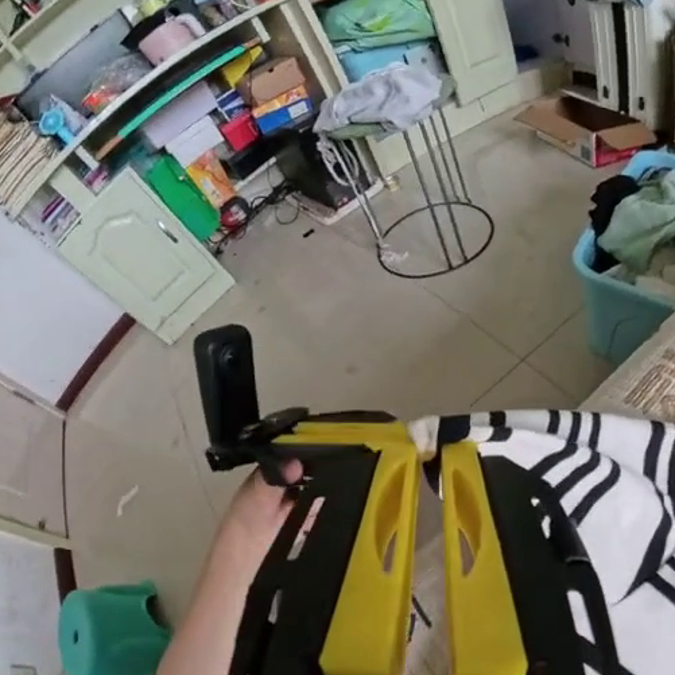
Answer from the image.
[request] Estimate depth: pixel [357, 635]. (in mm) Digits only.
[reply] 53
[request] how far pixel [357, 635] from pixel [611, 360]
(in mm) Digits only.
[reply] 976
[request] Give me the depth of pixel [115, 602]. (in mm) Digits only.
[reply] 892
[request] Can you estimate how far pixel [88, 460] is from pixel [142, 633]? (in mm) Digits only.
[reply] 1233
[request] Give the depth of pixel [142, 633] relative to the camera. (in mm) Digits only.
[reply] 851
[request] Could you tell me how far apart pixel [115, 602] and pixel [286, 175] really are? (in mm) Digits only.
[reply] 2102
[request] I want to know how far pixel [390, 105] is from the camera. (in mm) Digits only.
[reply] 846
